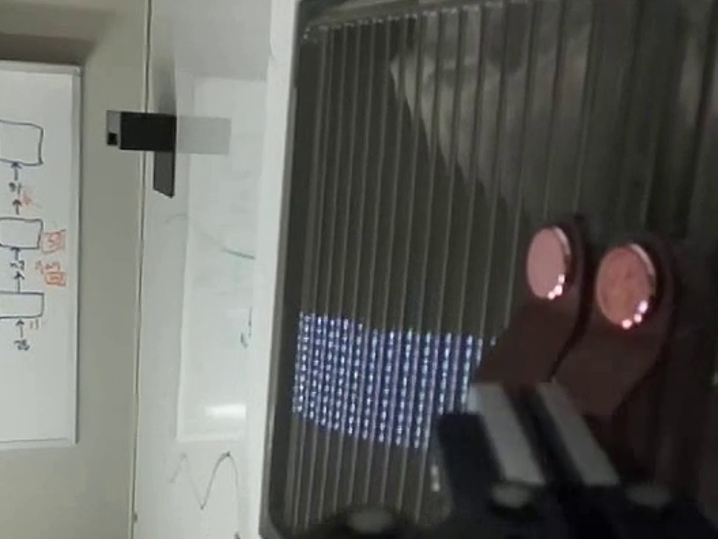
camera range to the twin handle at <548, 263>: 7.7 inches
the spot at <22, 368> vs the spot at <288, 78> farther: the spot at <22, 368>
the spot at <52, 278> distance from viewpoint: 100.8 inches
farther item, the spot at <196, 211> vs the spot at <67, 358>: the spot at <67, 358>
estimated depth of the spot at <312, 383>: 13.5 inches
